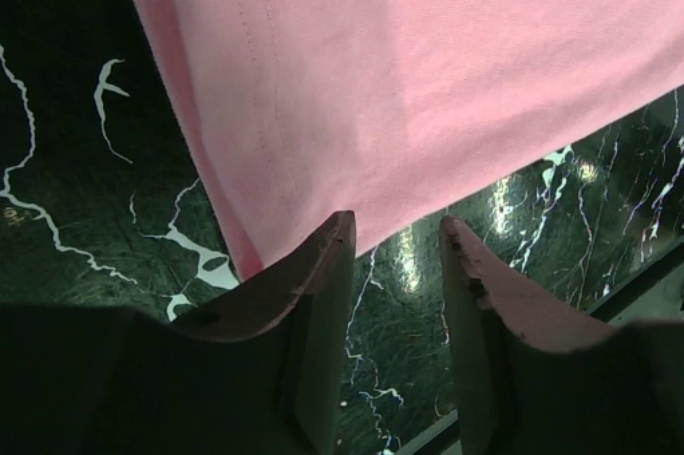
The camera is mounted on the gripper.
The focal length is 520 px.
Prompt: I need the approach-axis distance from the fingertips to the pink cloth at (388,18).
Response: Something like 1.7 inches.

